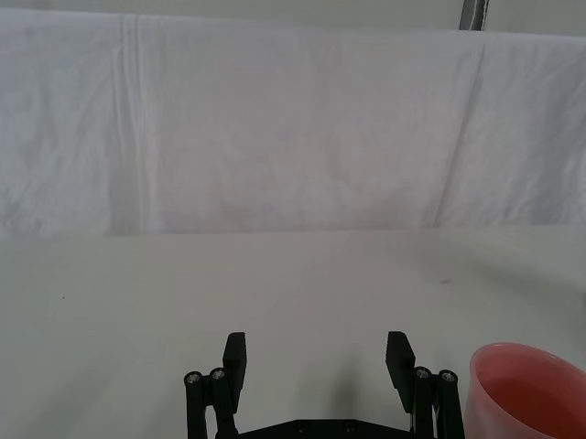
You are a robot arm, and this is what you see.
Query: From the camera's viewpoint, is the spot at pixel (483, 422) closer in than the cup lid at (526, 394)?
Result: Yes.
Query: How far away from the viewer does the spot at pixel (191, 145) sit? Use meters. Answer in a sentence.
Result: The estimated depth of the spot at pixel (191, 145) from the camera is 0.567 m.
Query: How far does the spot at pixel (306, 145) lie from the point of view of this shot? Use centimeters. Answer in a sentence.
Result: The distance from the camera to the spot at pixel (306, 145) is 59.1 cm.
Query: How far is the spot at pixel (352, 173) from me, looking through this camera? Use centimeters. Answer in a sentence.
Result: The distance from the camera to the spot at pixel (352, 173) is 62.5 cm.
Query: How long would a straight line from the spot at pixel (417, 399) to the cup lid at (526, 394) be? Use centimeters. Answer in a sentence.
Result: The real-world distance between the spot at pixel (417, 399) and the cup lid at (526, 394) is approximately 15.1 cm.
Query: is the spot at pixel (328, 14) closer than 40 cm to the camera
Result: No.
